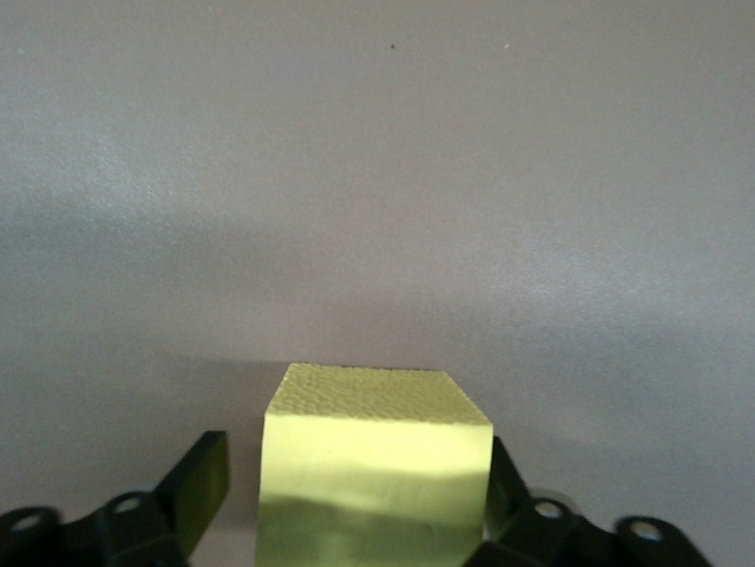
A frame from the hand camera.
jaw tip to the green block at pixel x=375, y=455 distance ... 2 inches
